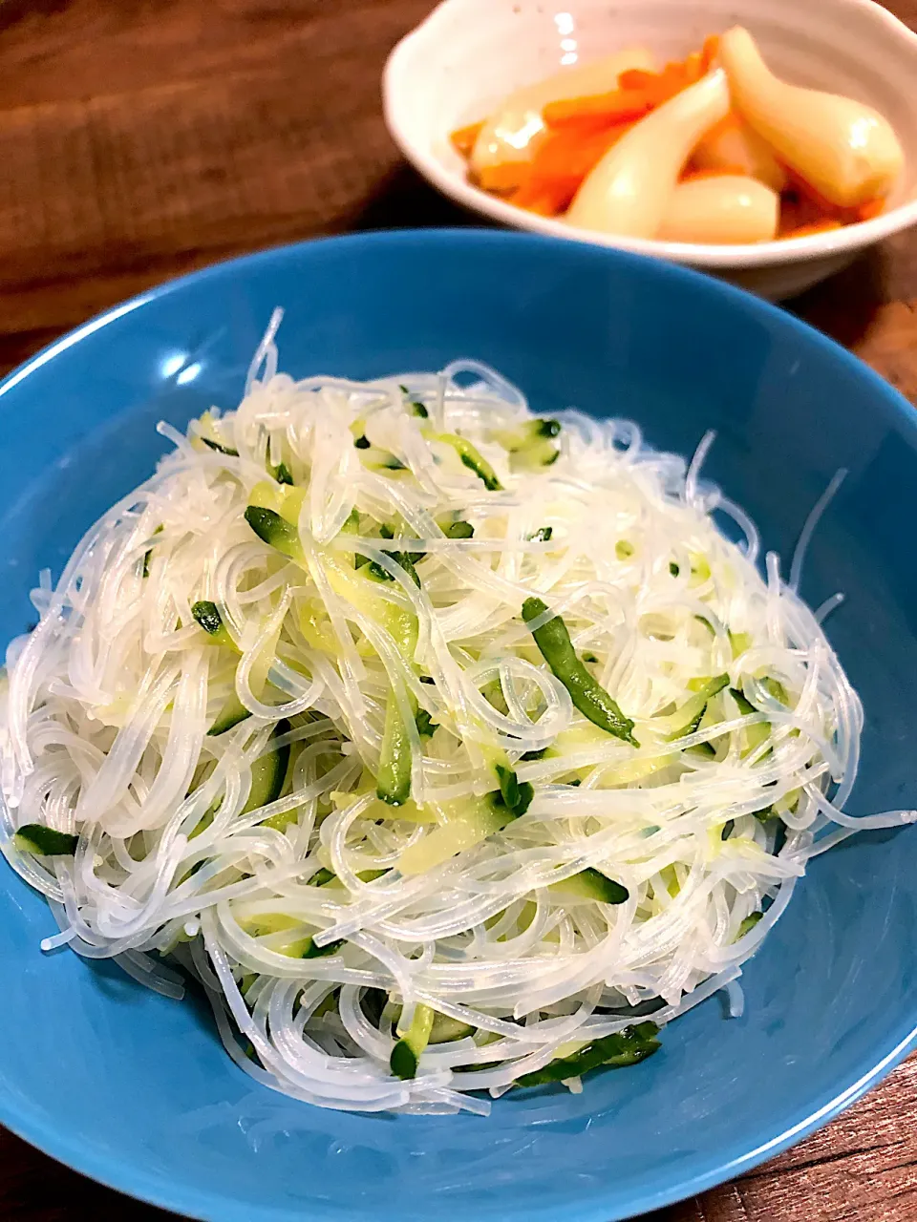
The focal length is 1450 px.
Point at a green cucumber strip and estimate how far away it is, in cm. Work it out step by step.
Position in the image: (576, 675)
Edge pixels: (524, 601), (631, 746)
Apparent span = sqrt((631 - 524)^2 + (746 - 601)^2) = 180 px
Actual span ≈ 3.3 cm
Depth = focal length * actual span / apparent span = 1450 * 3.3 / 180 = 26.6 cm
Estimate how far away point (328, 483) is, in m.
0.280
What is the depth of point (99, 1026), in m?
0.262
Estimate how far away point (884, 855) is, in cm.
26.9
